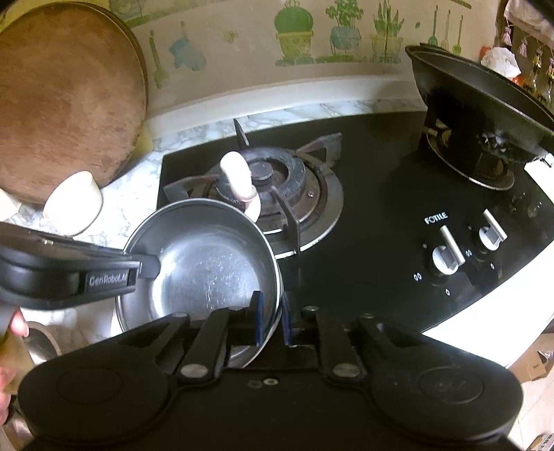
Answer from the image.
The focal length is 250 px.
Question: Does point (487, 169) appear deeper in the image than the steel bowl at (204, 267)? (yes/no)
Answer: yes

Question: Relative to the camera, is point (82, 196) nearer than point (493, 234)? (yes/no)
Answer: no

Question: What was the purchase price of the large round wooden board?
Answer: The price of the wooden board cannot be determined from the photograph.

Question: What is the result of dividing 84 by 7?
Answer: Twelve.

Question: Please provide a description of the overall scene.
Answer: The photograph shows a kitchen counter with a black gas cooktop, viewed from above with black gripper parts in the foreground. A grey metal pot or pan sits near the gripper, a large dark pan is at the upper right, and a round wooden board leans at the upper left. The wall behind is decorated with pictures of potted plants and kitchen utensils.

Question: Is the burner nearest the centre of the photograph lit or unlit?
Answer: It appears unlit.

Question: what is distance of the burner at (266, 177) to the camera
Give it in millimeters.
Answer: Estimated at 307 mm.

